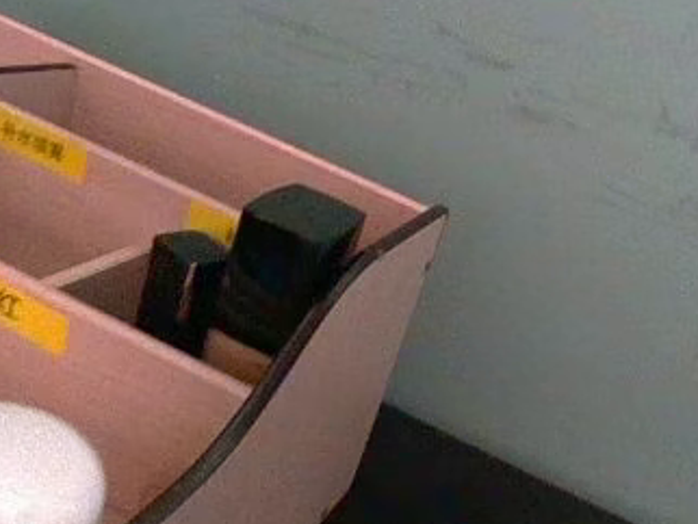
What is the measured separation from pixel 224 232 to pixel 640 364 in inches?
8.66

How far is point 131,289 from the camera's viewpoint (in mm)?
309

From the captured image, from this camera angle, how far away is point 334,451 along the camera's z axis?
322mm

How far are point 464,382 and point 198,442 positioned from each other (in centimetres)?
22.4

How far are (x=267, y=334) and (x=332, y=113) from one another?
205mm

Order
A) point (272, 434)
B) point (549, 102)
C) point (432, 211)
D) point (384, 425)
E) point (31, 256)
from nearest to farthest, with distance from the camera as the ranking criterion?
1. point (272, 434)
2. point (432, 211)
3. point (31, 256)
4. point (549, 102)
5. point (384, 425)

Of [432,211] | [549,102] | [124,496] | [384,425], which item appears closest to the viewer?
[124,496]

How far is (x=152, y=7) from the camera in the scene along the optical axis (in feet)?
1.511

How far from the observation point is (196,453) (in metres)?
0.248

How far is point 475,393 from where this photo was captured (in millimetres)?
443

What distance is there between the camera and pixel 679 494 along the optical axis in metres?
0.411

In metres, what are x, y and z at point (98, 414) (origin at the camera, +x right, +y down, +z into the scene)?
(-0.073, 0.046, 0.260)

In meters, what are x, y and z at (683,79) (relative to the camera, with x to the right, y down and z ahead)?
(0.145, -0.079, 0.362)

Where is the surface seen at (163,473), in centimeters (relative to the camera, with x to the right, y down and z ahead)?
(-5.4, 6.3, 25.5)

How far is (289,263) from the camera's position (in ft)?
0.798

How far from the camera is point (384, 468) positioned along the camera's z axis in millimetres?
400

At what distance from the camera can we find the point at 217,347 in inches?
10.28

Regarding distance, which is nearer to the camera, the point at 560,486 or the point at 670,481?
the point at 670,481

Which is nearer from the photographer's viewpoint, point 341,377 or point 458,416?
point 341,377

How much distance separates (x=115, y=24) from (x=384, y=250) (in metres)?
0.266

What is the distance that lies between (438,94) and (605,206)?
9.5 cm

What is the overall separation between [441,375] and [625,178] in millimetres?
142
